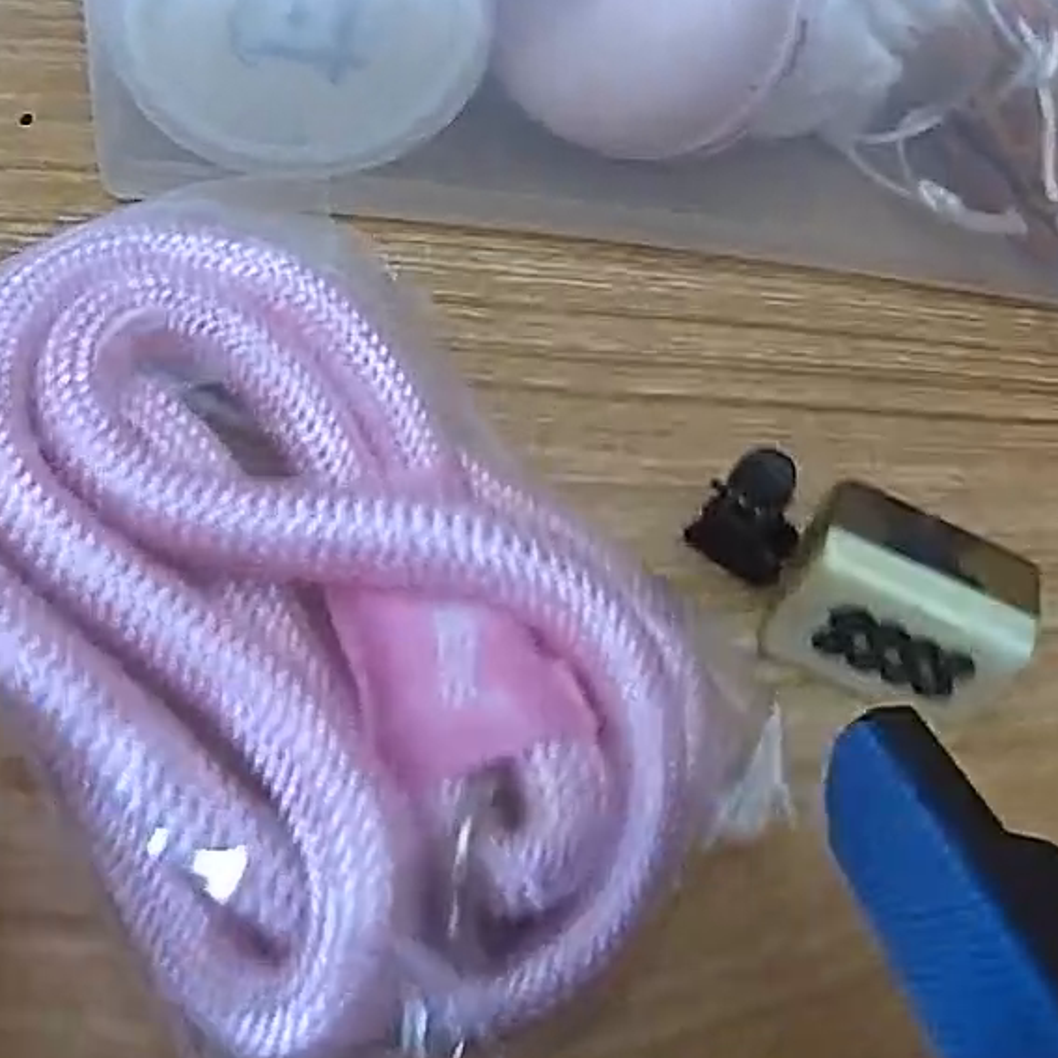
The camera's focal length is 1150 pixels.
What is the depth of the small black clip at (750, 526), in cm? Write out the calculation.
Real size ≈ 1.9 cm
Endpoints: (722, 570), (792, 462)
Size in the image = √((792 - 722)² + (570 - 462)²) = 129 px
Depth = focal length × real size / size in the image = 1150 × 1.9 / 129 = 16.9 cm
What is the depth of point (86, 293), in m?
0.142
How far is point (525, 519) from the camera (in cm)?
12.8
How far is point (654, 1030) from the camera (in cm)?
12.0
